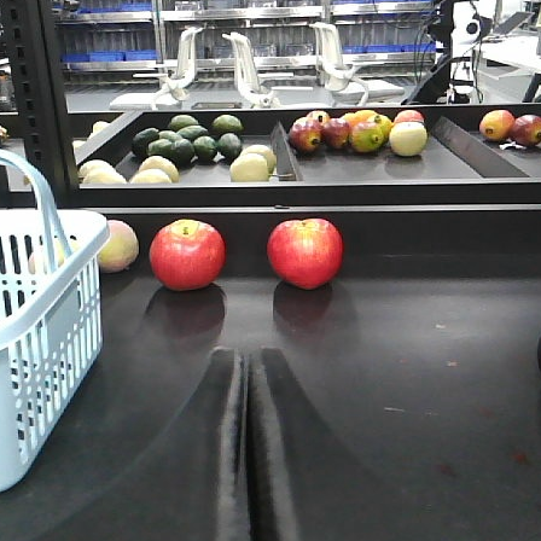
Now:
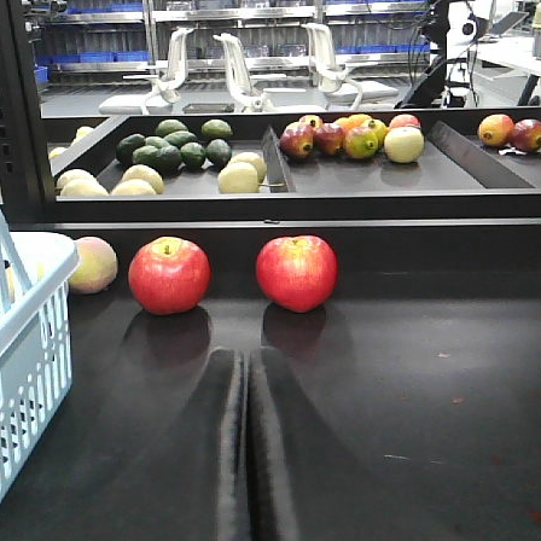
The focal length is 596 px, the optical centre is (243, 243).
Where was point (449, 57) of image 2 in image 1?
[454, 56]
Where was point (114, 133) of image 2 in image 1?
[129, 127]
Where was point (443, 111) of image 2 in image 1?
[446, 107]
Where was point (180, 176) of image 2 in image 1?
[193, 168]
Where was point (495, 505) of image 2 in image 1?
[483, 448]
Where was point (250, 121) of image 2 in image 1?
[259, 117]
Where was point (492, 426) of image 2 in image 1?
[482, 385]
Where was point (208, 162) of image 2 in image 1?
[219, 155]
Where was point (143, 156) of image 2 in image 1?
[157, 149]
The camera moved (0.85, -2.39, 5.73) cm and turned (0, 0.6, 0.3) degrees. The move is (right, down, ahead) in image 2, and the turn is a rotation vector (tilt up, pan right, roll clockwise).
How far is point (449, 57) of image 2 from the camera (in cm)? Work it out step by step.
Match in image 1: (454, 56)
Lens distortion: small
Corrected for the turn = (454, 56) rotated by (0, -0.6, -0.3) degrees = (446, 56)
Shift in x = 446 - 449 = -3 px, too small to triangulate
Depth by eye ≈ 220.9 cm
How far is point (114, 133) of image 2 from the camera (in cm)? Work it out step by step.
Match in image 1: (129, 127)
Lens distortion: small
Corrected for the turn = (129, 127) rotated by (0, -0.6, -0.3) degrees = (122, 127)
Shift in x = 122 - 114 = 8 px, too small to triangulate
Depth by eye ≈ 145.1 cm
